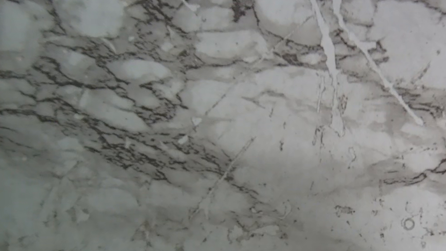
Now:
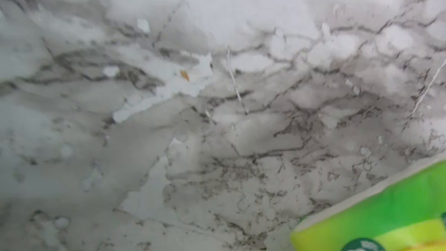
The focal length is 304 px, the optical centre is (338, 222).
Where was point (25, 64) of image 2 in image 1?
[432, 159]
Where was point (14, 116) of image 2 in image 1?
[423, 198]
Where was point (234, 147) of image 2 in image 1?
out of view
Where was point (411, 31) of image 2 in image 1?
out of view
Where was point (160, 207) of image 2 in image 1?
out of view
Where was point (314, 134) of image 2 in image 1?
out of view
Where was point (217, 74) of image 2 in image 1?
out of view
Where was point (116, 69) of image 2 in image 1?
out of view
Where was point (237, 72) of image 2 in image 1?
out of view
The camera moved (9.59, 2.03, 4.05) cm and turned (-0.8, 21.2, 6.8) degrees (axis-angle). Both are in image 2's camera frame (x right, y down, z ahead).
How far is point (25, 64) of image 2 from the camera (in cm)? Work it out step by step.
Match in image 1: (432, 159)
Lens distortion: small, but non-square pixels can throw off triangulation
Depth by eye ≈ 10.6 cm
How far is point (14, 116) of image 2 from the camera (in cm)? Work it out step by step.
Match in image 1: (423, 198)
Lens distortion: small, but non-square pixels can throw off triangulation
Depth by eye ≈ 10.4 cm
